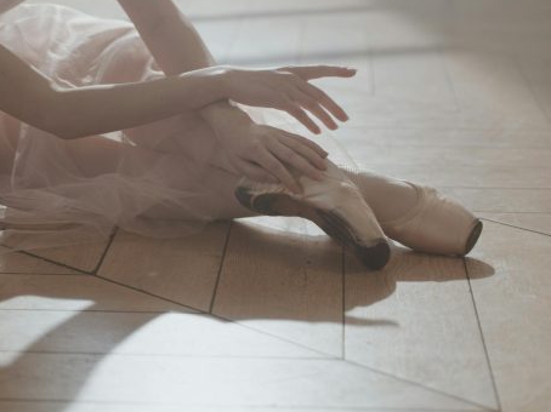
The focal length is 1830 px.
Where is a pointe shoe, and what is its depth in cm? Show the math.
Location: (323, 211)
Edges: (240, 178), (388, 244)
Span in pixels = sqrt((388 - 240)^2 + (244 - 178)^2) = 162 px
True span ≈ 20.0 cm
Distance from the camera = focal length * true span / span in pixels = 1830 * 20.0 / 162 = 225.9 cm
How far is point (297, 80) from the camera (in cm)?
229.3
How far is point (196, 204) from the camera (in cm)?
242.3
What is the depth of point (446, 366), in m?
2.024
